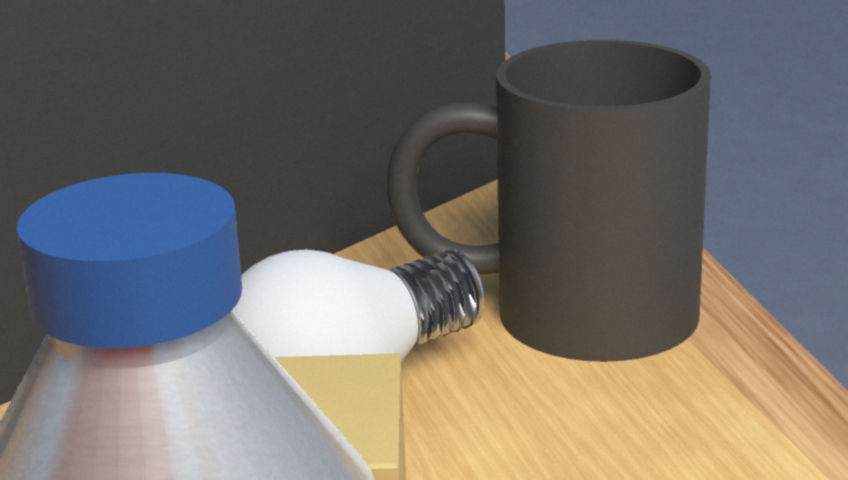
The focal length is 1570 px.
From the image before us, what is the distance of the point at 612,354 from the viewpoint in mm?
505

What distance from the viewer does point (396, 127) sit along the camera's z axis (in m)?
0.592

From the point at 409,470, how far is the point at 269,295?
2.55 inches

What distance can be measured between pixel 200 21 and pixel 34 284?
30.7 centimetres

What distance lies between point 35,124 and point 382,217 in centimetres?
16.4

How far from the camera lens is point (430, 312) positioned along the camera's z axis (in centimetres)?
47.7

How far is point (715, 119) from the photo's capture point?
314.2cm

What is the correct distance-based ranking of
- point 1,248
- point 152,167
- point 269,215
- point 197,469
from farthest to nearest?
point 269,215 → point 152,167 → point 1,248 → point 197,469

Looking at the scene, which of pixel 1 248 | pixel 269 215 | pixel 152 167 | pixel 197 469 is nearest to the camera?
pixel 197 469

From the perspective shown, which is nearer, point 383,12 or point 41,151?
point 41,151

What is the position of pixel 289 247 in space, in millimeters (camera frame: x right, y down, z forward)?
(-49, 3, 568)

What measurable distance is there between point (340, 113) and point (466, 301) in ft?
0.369

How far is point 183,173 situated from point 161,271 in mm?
319

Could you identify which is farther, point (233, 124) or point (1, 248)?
point (233, 124)

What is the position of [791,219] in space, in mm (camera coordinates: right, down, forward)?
(632, -35, 2696)

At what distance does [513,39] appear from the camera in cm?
365.6

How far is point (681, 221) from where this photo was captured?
1.622 ft

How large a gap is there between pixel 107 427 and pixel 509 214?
302 millimetres

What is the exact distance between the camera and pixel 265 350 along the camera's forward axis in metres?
0.234

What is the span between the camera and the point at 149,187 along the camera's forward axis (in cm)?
22.7

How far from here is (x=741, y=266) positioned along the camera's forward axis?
99.89 inches

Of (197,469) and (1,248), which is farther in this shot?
(1,248)

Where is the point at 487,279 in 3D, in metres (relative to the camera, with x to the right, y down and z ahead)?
(0.023, 0.014, 0.562)
